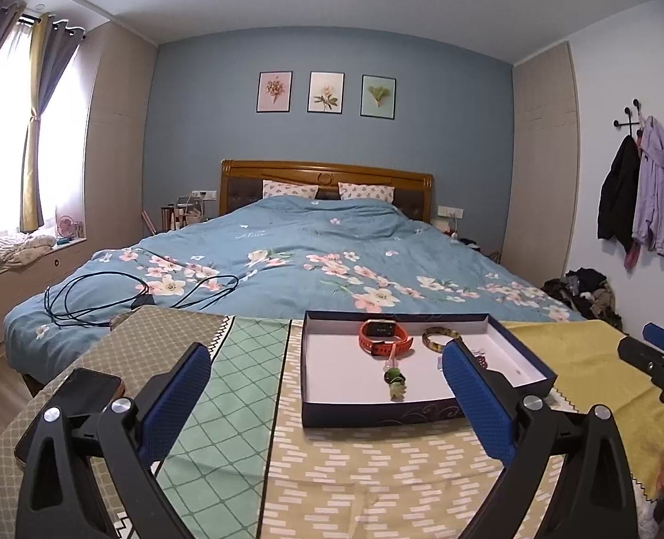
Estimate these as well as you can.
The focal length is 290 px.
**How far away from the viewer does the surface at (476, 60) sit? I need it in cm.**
About 199.6 centimetres from the camera.

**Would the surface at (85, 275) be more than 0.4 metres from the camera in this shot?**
yes

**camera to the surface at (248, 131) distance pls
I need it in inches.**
That's 88.5 inches.

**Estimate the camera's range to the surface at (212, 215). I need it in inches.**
I'd say 96.4 inches.

